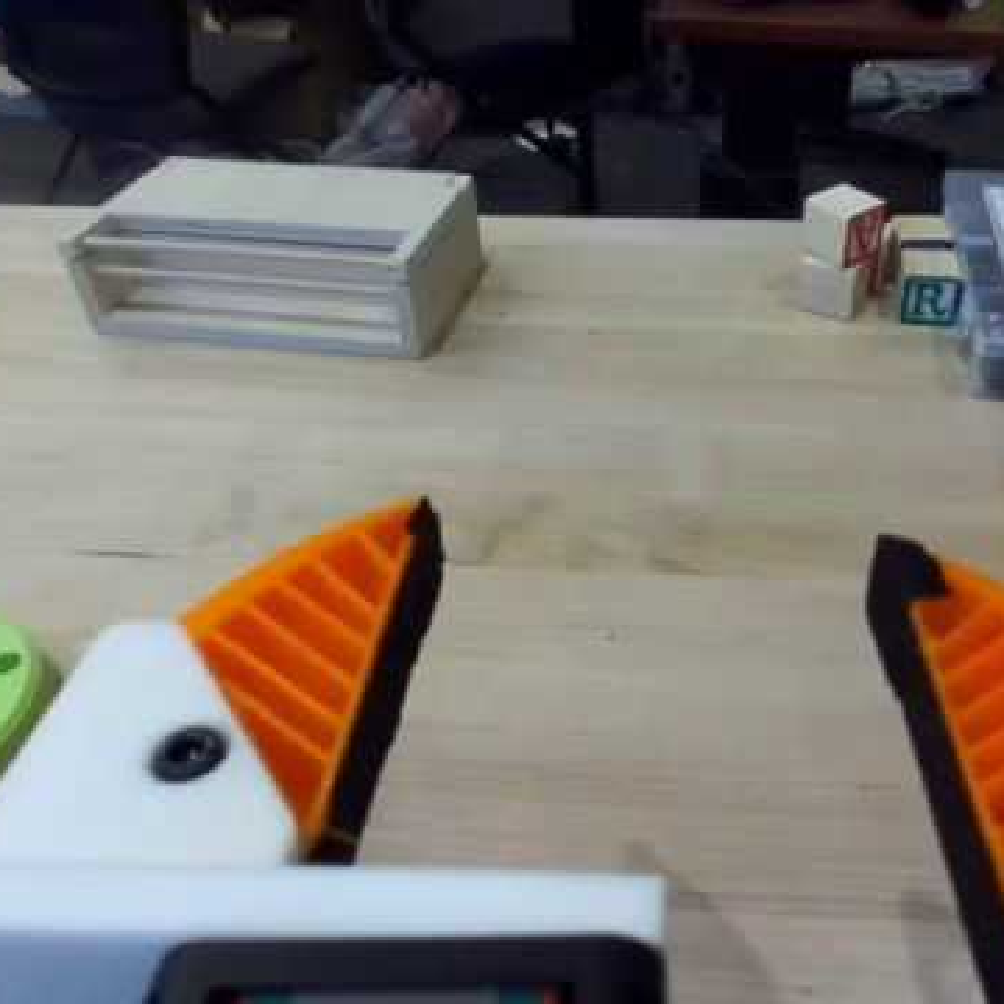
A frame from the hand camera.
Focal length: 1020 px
Please tell me how long the white slatted box is. In mm, please. Tell me briefly.

It's 208 millimetres long.

